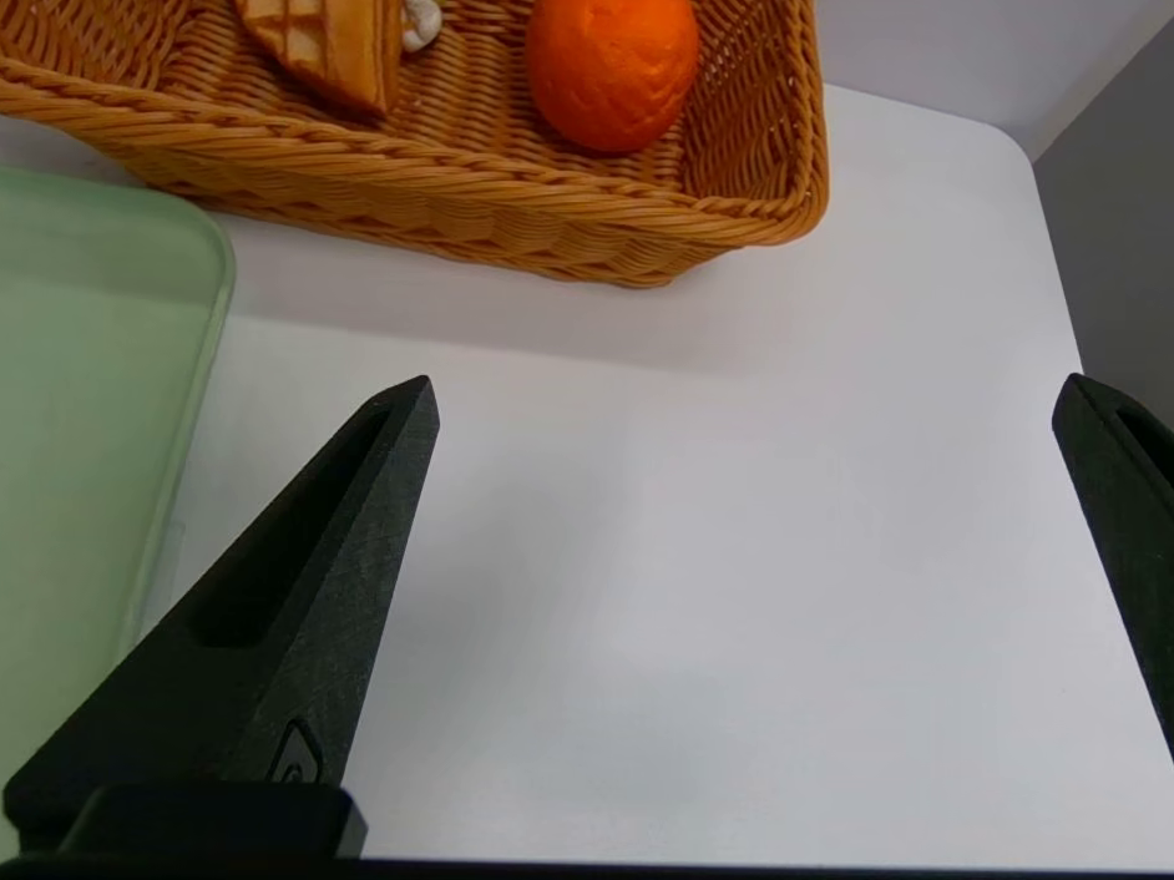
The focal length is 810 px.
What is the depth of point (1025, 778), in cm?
31.8
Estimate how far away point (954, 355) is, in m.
0.405
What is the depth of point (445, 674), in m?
0.275
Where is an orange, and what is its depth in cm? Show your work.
Location: (613, 34)
Endpoints: (527, 67), (696, 67)
Size in pixels = 696 - 527 = 169 px
Physical size ≈ 7.0 cm
Depth = focal length · physical size / size in pixels = 810 · 7.0 / 169 = 33.6 cm
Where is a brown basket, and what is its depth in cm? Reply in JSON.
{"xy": [121, 61], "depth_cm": 31.1}
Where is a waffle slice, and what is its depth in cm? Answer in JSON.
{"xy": [325, 24], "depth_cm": 31.2}
